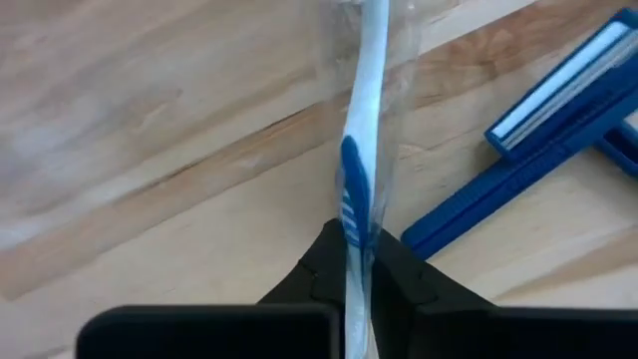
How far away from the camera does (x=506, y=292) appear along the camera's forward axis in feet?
0.43

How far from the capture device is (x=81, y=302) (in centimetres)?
10.7

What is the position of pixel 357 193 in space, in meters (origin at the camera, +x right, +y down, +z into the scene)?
(0.010, 0.003, 0.091)

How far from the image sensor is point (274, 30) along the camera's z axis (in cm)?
7.8

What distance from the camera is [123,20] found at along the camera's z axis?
0.07m

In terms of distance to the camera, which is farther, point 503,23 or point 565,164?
point 565,164

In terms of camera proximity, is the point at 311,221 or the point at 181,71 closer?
the point at 181,71

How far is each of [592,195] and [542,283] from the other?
0.04 m

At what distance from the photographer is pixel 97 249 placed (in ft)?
0.32

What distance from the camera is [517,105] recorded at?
8.5 cm

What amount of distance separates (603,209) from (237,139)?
132mm

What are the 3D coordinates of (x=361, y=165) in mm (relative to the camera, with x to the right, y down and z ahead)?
(11, -5, 89)

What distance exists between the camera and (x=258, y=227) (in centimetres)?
10.2

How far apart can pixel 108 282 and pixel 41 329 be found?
3.2 cm

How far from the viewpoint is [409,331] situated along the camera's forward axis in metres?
0.06

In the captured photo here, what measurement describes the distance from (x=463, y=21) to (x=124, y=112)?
0.09m

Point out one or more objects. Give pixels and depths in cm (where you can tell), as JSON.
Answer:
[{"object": "clear-wrapped toothbrush", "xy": [361, 120]}, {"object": "wrapped brush", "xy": [371, 60], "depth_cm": 8.4}]
